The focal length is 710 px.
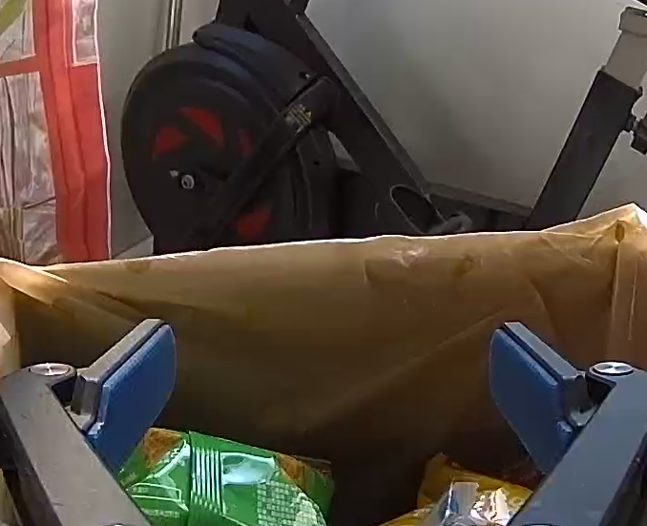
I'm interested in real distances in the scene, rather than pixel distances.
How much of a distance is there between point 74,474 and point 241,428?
0.237 meters

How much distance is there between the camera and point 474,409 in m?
0.327

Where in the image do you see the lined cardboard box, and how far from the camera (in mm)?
(343, 314), 297 mm

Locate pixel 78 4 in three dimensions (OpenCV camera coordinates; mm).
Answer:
(-319, -326, 838)

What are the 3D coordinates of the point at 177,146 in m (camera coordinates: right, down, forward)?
(-0.257, -0.202, 1.226)

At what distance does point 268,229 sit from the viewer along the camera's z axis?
1195 millimetres

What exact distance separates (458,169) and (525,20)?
30.7 centimetres

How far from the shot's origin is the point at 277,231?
1185mm

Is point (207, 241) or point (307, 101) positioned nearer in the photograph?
point (307, 101)

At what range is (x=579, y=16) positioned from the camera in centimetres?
102.1

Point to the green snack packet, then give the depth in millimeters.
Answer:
(228,495), 204 millimeters

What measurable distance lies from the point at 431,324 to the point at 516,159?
955 mm

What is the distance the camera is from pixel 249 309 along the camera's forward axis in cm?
28.8

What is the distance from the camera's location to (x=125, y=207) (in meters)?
1.403

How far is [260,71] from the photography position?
3.491 ft

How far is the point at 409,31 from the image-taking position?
3.964ft

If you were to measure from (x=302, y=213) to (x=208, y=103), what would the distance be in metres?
0.241

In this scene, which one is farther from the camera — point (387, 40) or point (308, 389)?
point (387, 40)

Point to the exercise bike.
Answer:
(343,112)

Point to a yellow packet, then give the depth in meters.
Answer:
(439,479), 0.320 meters

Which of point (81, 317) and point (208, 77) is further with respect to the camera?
point (208, 77)
